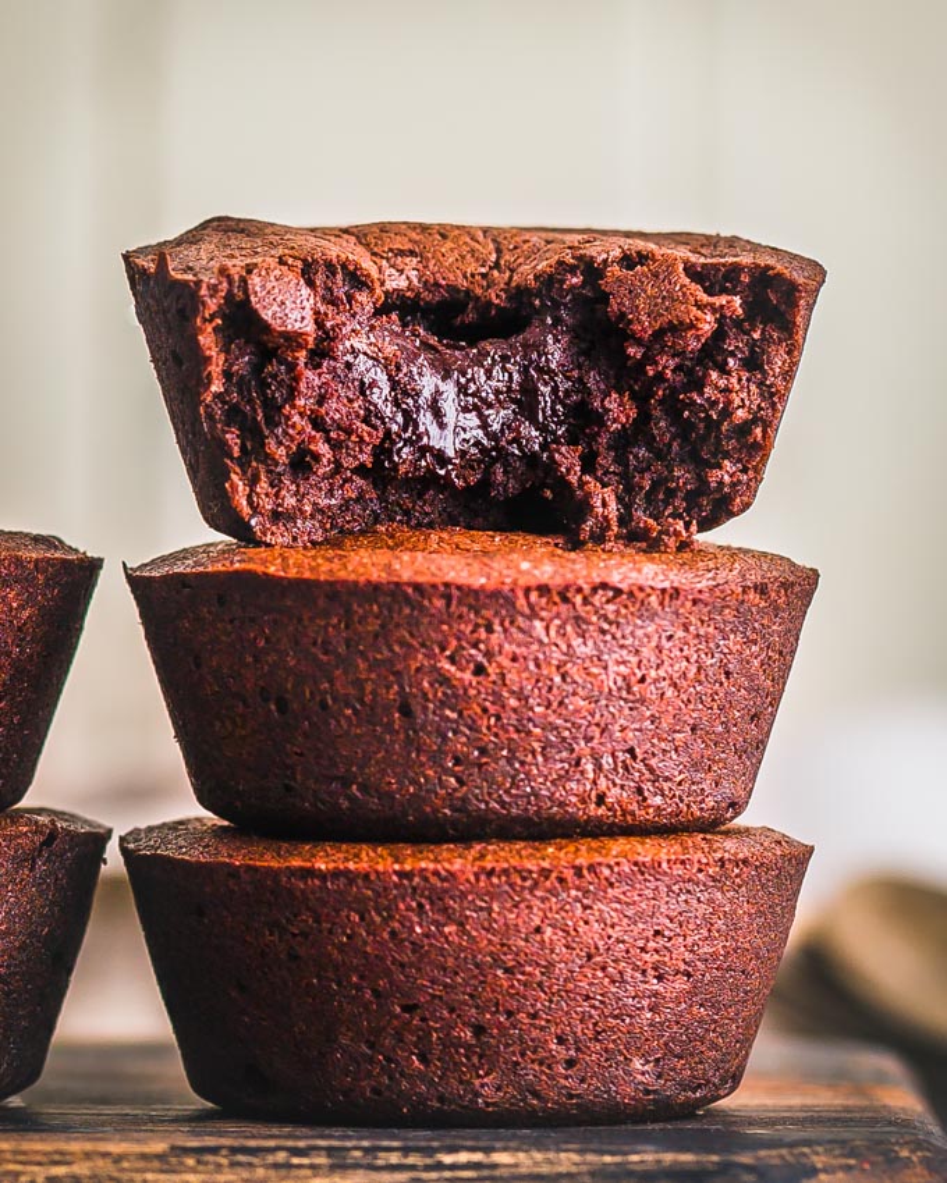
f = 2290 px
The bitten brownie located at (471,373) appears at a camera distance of 24.2 centimeters.
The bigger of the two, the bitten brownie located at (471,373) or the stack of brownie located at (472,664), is the stack of brownie.
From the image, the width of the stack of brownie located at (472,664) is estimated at 6.4 centimeters.
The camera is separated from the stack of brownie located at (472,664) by 22.6 centimeters.
